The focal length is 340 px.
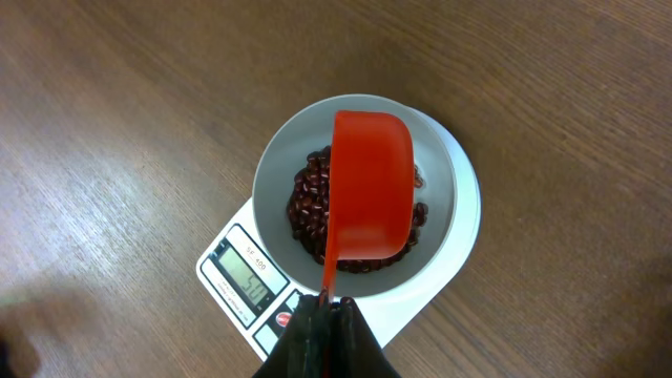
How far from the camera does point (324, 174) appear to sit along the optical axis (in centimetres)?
23.5

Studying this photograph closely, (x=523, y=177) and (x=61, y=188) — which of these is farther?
(x=61, y=188)

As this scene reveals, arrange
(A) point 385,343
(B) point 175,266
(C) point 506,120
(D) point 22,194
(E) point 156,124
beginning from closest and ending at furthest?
1. (A) point 385,343
2. (C) point 506,120
3. (B) point 175,266
4. (E) point 156,124
5. (D) point 22,194

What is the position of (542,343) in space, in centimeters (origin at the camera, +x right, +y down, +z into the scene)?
(14.5, 10.8, 23.4)

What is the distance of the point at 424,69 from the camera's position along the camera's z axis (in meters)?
0.290

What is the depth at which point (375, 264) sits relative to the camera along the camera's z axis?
225 mm

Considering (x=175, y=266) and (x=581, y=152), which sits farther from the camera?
(x=175, y=266)

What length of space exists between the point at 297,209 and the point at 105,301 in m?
0.239

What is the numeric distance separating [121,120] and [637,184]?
1.521 ft

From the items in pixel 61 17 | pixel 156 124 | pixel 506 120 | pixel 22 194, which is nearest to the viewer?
pixel 506 120

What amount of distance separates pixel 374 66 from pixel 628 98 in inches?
7.60

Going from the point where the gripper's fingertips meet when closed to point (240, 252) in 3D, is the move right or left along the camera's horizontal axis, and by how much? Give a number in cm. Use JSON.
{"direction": "left", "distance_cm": 7.5}

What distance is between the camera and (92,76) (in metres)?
0.383

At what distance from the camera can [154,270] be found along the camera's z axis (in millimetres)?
319

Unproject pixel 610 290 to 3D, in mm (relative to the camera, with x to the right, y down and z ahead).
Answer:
(189, 70, 230)

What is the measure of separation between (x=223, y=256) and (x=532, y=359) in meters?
0.243

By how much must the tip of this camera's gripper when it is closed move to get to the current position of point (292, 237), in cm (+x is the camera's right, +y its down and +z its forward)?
(-2.6, -0.2, 12.9)

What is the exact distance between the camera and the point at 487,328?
0.244 meters

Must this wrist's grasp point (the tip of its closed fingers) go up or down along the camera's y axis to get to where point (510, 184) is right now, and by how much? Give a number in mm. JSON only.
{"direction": "up", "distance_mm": 38}

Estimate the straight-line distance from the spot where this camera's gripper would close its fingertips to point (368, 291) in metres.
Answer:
0.102

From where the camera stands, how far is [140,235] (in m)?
0.330

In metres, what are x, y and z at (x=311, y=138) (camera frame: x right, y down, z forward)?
(-0.015, -0.034, 0.231)

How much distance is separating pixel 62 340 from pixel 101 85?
10.59 inches

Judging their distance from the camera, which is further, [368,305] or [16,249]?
[16,249]

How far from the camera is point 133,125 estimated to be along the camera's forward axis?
0.356 m

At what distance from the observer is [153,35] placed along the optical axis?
37.2 centimetres

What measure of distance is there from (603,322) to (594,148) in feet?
0.401
